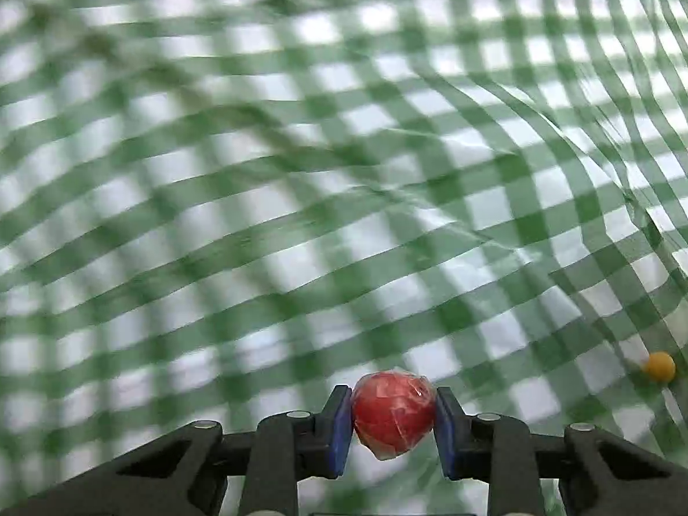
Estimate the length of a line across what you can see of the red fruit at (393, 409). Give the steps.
Physical size ≈ 2.9 cm
Edge pixels: (393, 371), (393, 457)
Size in pixels = 457 − 371 = 86 px
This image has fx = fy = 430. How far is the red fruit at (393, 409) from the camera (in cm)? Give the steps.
Distance = focal length × physical size / size in pixels = 430 × 2.9 / 86 = 14.5 cm
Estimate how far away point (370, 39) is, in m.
0.36
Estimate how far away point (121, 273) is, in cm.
33.8
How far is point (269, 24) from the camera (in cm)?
32.4
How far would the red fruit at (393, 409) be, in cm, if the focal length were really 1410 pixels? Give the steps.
Distance = focal length × physical size / size in pixels = 1410 × 2.9 / 86 = 47.5 cm
